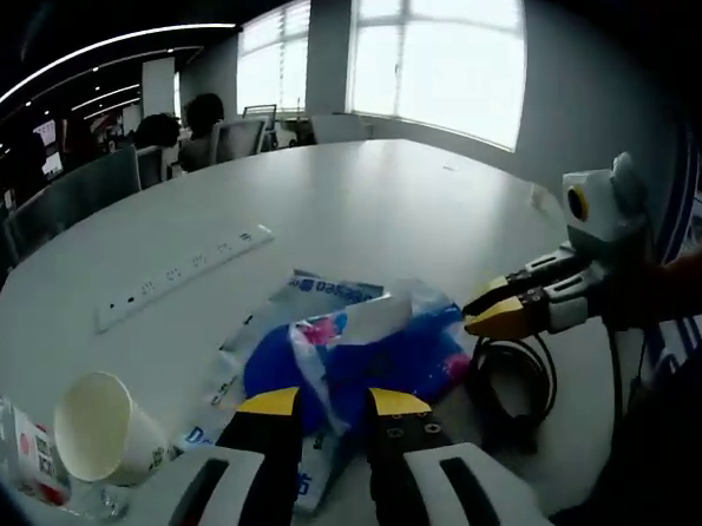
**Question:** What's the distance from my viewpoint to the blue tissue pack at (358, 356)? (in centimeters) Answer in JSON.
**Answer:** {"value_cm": 16.1}

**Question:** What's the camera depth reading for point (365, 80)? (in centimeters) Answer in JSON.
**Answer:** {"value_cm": 211.5}

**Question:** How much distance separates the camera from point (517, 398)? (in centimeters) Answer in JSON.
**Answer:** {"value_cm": 16.4}

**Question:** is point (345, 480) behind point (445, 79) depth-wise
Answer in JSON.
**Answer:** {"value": false}

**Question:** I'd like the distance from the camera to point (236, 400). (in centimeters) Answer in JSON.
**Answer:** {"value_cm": 15.9}

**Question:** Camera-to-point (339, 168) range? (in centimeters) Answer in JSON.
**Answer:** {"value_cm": 65.2}

